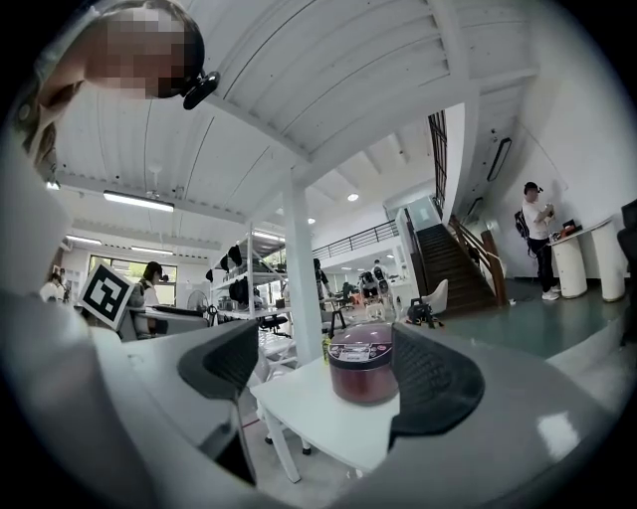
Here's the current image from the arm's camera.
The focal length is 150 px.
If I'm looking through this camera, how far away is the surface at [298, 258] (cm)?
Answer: 160.7 centimeters
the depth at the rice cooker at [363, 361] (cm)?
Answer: 33.8 centimeters
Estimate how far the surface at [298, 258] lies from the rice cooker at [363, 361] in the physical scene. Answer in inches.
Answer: 52.7 inches
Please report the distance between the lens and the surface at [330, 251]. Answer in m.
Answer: 7.825 meters
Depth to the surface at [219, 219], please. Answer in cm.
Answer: 247.8 centimeters
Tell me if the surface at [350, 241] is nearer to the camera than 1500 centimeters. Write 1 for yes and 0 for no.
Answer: 1
